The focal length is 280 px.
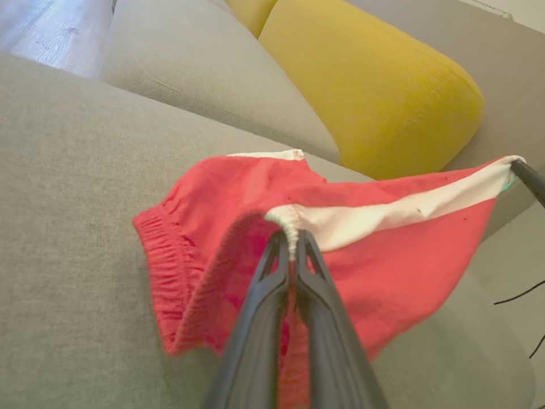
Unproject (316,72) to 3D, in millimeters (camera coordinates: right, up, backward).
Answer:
(161, 481, -1019)

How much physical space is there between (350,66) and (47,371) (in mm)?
983

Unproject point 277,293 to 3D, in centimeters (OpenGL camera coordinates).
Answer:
(0.2, -2.4, -7.5)

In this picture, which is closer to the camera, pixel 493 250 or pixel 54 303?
pixel 54 303

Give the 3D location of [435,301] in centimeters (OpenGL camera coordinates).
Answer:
(9.4, -5.6, -15.0)

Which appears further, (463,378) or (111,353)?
(463,378)

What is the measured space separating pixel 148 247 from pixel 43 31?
1.43m

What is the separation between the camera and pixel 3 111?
0.678 ft

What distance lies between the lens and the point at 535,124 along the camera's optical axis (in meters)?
0.70

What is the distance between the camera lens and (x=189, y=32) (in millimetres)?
712

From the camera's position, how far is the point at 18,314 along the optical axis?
0.418 feet

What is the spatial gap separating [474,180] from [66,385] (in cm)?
30.4

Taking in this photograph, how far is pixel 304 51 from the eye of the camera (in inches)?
43.80

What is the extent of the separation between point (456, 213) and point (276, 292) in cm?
19.3

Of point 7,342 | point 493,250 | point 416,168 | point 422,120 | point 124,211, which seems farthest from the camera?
point 493,250

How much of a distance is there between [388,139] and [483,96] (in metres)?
0.38

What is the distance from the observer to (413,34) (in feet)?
3.53

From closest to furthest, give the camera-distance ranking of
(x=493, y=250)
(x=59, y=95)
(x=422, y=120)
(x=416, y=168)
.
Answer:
(x=59, y=95), (x=422, y=120), (x=416, y=168), (x=493, y=250)

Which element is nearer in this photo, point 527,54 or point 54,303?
point 54,303

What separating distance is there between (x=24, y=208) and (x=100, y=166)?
0.06 meters

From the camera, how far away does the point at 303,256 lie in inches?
3.50

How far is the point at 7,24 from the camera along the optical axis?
3.307 feet

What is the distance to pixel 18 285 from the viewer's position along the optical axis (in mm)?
135
